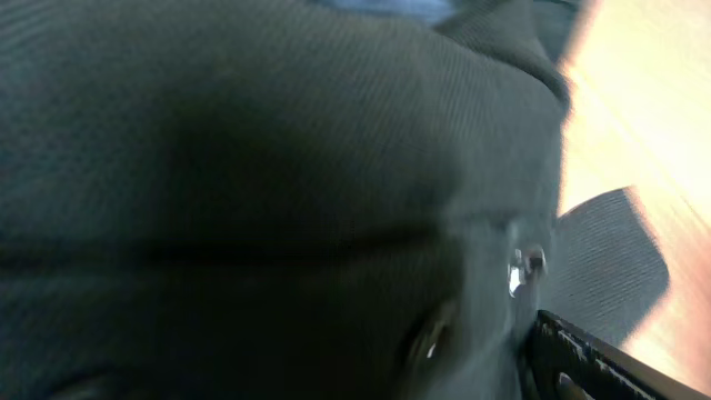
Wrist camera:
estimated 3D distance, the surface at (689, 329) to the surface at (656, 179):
0.26 meters
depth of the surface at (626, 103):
0.44 meters
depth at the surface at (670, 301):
0.53 meters
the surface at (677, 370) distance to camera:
0.54 meters
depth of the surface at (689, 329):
0.57 meters
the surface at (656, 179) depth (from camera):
0.51 meters
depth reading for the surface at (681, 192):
0.55 meters
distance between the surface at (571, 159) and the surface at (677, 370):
0.41 meters
